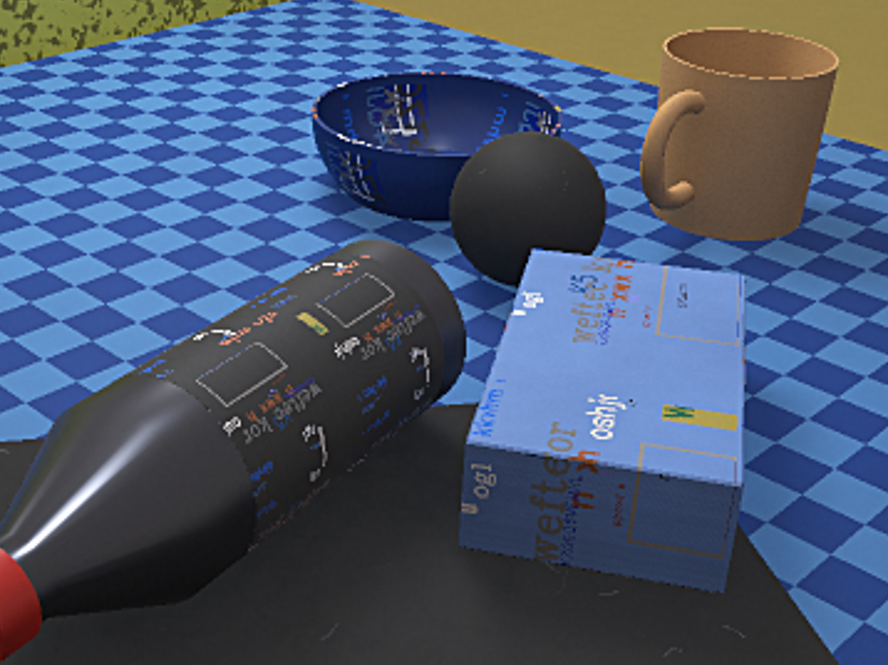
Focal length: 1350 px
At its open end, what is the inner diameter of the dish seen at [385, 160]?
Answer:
12.0 cm
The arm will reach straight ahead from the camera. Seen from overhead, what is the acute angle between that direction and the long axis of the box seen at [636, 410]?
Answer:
10 degrees
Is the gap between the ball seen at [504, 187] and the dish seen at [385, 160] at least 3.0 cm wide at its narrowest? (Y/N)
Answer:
N
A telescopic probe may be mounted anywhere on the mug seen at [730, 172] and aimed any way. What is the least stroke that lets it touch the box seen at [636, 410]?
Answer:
9.7 cm
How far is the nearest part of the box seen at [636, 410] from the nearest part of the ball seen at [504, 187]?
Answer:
2.0 cm
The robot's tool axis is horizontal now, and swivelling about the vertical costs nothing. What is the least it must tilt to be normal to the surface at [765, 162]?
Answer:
3 degrees
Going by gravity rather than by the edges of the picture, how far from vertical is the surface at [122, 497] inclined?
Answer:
43 degrees
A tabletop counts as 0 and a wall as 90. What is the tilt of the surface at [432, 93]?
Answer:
81 degrees
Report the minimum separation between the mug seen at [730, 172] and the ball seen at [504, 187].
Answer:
3.1 cm
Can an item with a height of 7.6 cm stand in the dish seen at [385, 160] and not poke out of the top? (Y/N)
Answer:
N
